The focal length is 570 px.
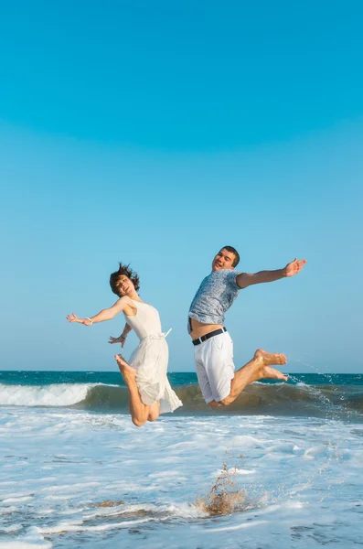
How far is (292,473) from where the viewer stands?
7918 millimetres

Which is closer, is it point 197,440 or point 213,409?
point 197,440

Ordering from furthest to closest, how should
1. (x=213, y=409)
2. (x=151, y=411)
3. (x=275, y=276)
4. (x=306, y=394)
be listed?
(x=306, y=394)
(x=213, y=409)
(x=151, y=411)
(x=275, y=276)

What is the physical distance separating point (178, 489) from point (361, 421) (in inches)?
373

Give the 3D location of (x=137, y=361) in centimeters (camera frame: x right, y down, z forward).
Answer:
(-50, 100, 653)

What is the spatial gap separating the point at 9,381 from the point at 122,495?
4017 centimetres

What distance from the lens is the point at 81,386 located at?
25.6 m

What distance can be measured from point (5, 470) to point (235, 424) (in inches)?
271

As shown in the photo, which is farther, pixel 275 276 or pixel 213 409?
pixel 213 409

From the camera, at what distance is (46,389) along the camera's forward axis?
25.7m

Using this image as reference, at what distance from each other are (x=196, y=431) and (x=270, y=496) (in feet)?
18.4

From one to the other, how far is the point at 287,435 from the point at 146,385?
239 inches

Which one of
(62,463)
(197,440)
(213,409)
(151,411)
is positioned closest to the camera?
(151,411)

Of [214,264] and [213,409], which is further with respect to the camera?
[213,409]

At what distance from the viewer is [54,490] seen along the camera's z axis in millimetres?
6785

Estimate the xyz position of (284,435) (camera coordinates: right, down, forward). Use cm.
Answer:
(208, 325, 1152)

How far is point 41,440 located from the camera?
35.3ft

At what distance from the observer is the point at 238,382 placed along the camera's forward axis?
5.98m

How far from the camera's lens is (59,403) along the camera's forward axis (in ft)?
80.4

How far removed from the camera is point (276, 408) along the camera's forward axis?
59.7 ft

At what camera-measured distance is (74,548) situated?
15.1 ft

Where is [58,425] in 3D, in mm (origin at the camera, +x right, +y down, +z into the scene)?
(-2734, 3377, 12758)

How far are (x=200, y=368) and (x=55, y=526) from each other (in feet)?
6.87
